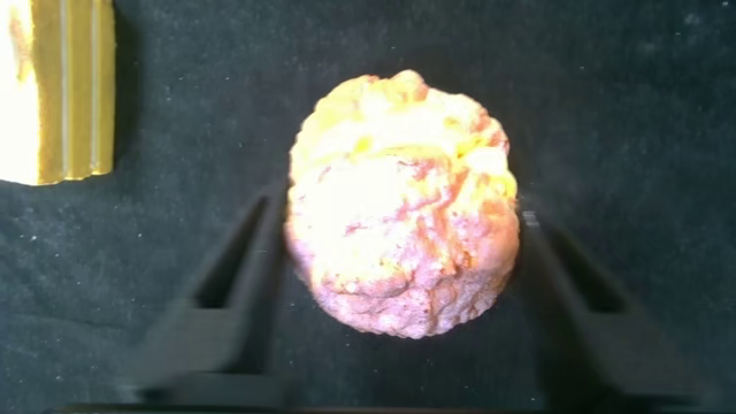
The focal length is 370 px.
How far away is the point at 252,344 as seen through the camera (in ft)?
0.251

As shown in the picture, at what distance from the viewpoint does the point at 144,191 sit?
152mm

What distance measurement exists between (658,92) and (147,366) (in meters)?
0.157

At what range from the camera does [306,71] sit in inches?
5.18

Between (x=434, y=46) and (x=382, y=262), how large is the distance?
0.078m

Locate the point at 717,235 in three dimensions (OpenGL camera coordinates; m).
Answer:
(0.121, -0.008, -0.128)

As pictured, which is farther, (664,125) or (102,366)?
(102,366)

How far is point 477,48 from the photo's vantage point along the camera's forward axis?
12.3 cm

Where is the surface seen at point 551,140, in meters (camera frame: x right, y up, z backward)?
(0.063, 0.024, -0.127)

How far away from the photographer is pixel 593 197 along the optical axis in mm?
130

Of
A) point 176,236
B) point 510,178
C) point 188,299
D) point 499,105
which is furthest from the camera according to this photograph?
point 176,236

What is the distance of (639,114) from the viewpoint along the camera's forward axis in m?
0.121

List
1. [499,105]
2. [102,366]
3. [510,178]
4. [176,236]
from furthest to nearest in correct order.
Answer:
[102,366] > [176,236] > [499,105] > [510,178]

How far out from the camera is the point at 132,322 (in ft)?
0.554

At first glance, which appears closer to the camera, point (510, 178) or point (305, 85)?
point (510, 178)

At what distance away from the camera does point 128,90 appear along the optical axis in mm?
141

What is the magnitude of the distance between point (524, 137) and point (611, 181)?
3.3cm

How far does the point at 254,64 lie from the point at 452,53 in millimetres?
69

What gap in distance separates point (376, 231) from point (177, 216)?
4.00 inches

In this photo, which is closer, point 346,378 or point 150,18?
point 150,18

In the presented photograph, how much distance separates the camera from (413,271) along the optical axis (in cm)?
8.9

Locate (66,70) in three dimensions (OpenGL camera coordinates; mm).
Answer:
(-99, 46, -121)

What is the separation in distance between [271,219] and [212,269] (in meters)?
0.022
